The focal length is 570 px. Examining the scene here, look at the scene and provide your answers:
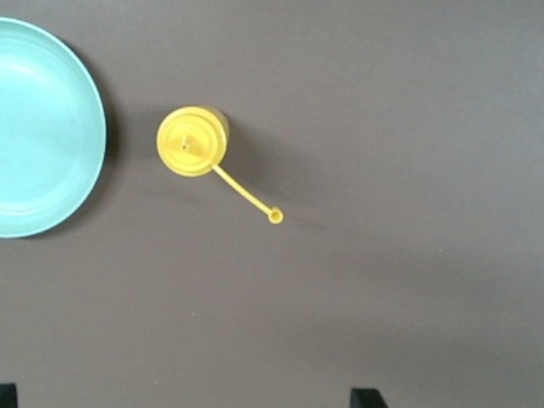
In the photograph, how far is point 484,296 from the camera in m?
0.556

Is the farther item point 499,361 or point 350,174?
point 499,361

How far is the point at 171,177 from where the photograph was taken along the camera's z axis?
0.527 m

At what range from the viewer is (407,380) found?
0.572 metres

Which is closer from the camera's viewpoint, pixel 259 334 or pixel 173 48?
pixel 173 48

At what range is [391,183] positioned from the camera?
0.531m

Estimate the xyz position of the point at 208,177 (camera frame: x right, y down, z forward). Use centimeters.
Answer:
(-6.0, -2.5, 52.7)

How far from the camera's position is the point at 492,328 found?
563 mm

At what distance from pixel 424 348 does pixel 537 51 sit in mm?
293

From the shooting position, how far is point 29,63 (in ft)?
1.630

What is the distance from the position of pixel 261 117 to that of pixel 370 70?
0.106 m

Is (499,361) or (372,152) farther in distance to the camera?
(499,361)

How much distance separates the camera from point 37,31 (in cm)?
47.4

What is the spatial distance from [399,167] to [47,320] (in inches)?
14.73

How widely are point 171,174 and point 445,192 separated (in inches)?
9.98

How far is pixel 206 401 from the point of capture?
572mm

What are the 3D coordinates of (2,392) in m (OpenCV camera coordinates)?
(-0.069, 0.048, 0.140)

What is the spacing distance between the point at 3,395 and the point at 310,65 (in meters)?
0.425

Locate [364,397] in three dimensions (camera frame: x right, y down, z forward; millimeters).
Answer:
(23, 49, 146)

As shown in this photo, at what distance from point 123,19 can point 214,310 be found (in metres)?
0.287

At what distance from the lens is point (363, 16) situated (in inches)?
19.81
